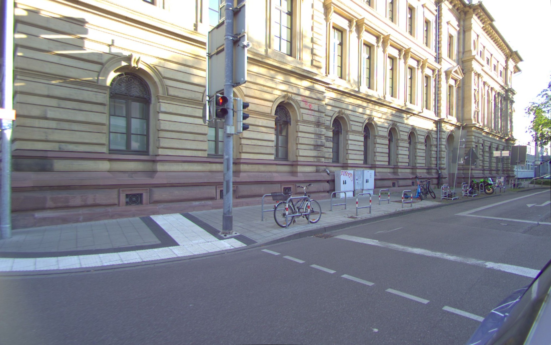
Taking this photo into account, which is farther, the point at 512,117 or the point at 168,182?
the point at 512,117

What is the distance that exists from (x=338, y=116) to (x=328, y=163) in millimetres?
2946

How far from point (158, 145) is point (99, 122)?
172cm

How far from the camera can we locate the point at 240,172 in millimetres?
10877

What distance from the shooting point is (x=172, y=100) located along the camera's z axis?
9.20 metres

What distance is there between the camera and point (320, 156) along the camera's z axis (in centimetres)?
1398

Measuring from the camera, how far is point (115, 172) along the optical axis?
8419mm

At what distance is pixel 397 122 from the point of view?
63.6ft

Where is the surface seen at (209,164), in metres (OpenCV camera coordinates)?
(-2.18, -0.15, 9.96)

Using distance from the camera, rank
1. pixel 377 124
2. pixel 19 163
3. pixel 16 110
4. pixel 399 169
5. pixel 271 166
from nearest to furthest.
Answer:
pixel 16 110 → pixel 19 163 → pixel 271 166 → pixel 377 124 → pixel 399 169

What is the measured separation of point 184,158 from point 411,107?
17.3 m

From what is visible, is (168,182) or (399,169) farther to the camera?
(399,169)

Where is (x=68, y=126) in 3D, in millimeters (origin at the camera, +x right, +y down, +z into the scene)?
(-5298, -1083, 7428)

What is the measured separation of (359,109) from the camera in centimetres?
1668

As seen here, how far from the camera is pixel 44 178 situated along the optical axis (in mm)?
6962

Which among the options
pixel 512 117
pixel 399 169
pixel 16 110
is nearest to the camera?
pixel 16 110

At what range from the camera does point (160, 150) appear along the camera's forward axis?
29.4 ft

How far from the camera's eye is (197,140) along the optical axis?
9.74m

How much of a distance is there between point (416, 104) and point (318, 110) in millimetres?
11800

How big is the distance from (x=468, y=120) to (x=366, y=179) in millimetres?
17896

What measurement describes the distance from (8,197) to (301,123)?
10.3 m

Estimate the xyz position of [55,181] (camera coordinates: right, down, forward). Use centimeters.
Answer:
(-538, 29, 709)

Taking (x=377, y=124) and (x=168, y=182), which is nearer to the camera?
(x=168, y=182)
